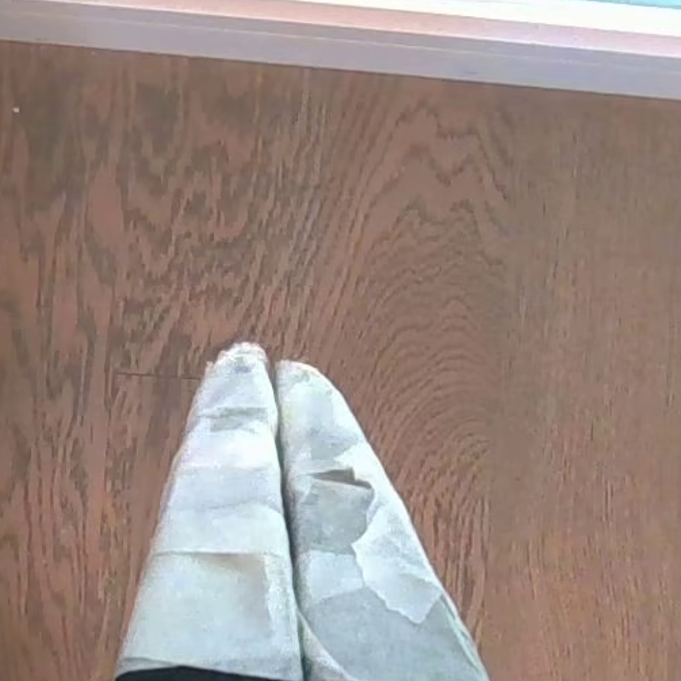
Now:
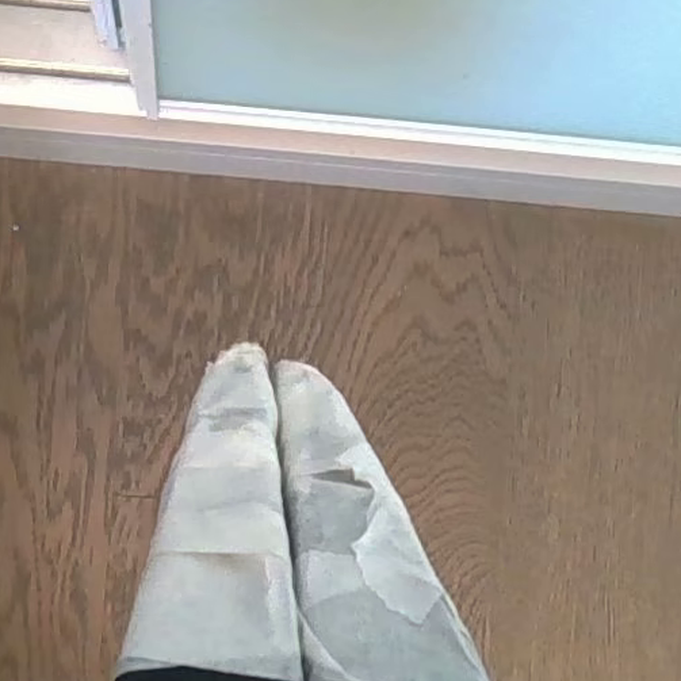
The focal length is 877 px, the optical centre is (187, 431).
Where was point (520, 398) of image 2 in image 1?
[517, 278]
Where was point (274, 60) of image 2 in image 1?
out of view
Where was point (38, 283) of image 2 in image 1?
[38, 164]
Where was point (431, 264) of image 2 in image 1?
[428, 146]
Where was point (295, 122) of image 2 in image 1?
out of view
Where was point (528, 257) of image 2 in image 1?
[524, 139]
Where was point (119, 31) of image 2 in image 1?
out of view
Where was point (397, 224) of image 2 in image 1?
[394, 105]
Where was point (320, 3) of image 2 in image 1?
out of view
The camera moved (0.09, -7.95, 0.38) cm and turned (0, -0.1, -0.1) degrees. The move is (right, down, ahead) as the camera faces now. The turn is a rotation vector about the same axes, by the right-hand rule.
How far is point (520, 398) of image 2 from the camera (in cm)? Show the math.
Same point in image 1: (517, 278)
Lens distortion: small
Corrected for the turn = (517, 278) rotated by (0, 0.1, 0.1) degrees = (519, 278)
Disparity in y = 278 - 398 = -120 px
Pixels from centre = 278 - 431 = -153 px
Depth = (focal length * move down - pixels from centre * move ahead) / disparity = (877 * (-7.95) - (-153) * 0.38) / (-120) = (-6972.15 - (-58.14)) / (-120) = -6914.01 / (-120) = 57.6 cm
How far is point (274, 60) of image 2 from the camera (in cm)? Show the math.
Same point in image 1: out of view, so can't triangulate
Depth ~ 44.1 cm
